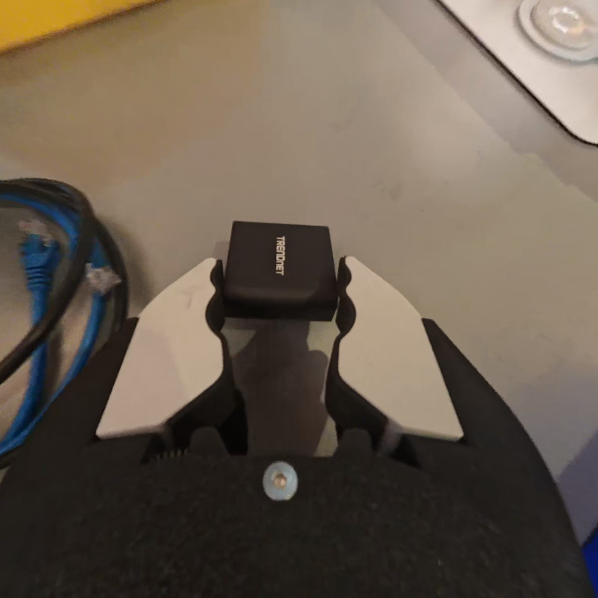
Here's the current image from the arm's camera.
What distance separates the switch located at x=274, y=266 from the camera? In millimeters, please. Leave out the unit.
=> 132
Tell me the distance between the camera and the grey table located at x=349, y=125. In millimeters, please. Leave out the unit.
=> 212
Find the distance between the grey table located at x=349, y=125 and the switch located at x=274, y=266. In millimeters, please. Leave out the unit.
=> 149
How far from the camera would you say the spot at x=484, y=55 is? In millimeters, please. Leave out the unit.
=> 255
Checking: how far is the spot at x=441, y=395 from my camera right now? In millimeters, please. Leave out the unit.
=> 71
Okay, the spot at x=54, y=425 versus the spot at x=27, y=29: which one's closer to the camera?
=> spot at x=54, y=425
